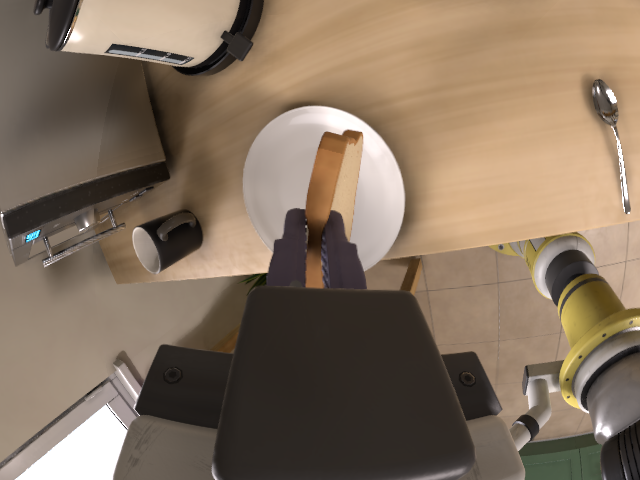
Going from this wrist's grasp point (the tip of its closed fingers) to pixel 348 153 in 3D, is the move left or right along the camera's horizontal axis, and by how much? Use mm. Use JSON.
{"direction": "right", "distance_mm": 22}

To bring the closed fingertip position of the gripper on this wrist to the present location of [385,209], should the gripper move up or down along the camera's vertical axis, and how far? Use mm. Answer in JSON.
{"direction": "up", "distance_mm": 21}

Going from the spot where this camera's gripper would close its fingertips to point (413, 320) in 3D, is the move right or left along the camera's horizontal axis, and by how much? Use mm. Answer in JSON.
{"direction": "right", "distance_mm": 19}

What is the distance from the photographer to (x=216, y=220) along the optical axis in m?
0.424

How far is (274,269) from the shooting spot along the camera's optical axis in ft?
0.356

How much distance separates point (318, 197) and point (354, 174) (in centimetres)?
9.1

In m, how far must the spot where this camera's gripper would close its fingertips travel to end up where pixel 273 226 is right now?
0.204

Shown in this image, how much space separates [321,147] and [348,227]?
11.6cm

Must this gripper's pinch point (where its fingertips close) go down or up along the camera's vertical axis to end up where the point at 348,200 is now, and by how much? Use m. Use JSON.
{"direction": "up", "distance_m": 0.020}

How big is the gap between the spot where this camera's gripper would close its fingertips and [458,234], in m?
0.184

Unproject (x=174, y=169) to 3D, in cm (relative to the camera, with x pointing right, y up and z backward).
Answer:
(-24.2, 11.7, -42.8)

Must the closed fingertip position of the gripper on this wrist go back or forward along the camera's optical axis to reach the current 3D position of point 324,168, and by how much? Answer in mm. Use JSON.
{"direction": "back", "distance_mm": 34}

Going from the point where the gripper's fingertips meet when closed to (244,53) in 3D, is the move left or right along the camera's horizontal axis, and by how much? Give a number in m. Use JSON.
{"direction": "left", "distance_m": 0.078}

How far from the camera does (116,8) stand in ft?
0.484

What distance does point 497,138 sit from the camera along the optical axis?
8.89 inches

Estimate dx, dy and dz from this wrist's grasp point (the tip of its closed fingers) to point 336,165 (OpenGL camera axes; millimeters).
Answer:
(12, 25, 34)

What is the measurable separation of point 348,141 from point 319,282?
7.8cm

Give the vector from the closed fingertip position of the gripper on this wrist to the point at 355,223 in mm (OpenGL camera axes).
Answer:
(43, 8, -151)

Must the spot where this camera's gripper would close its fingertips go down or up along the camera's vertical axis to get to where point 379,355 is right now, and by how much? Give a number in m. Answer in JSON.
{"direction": "down", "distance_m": 0.027}

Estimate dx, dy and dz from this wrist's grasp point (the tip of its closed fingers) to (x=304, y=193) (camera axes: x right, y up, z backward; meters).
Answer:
(-0.014, 0.044, -0.165)
